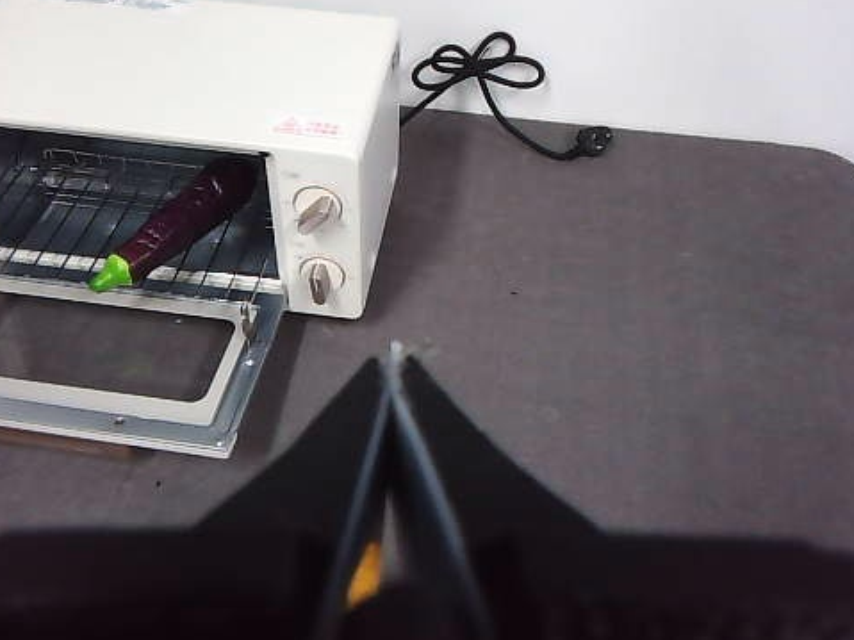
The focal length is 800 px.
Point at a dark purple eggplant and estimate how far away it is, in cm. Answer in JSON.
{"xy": [175, 225], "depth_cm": 63.7}
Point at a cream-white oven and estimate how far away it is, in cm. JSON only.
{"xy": [168, 45], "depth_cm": 66.7}
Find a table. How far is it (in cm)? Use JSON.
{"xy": [665, 296], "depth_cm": 75.6}
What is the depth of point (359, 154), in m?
0.572
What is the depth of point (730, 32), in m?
0.857
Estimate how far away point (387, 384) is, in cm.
11.5
